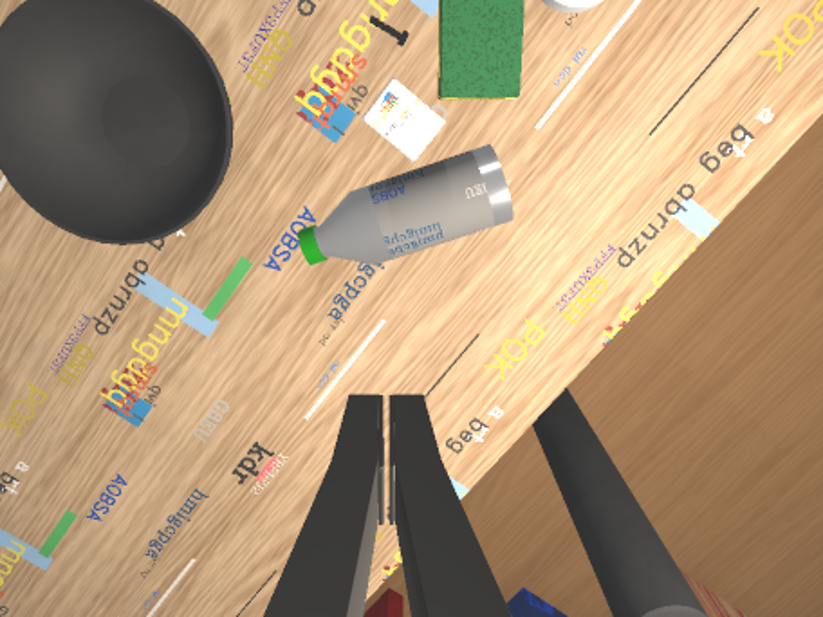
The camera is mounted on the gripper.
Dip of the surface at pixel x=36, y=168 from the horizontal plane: 64°
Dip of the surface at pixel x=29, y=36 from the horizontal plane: 68°
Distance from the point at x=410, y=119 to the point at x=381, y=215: 105 mm
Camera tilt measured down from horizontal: 71°
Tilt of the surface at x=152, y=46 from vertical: 50°
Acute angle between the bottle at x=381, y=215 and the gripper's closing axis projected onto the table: 19°
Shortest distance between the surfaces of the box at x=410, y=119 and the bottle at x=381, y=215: 12 mm
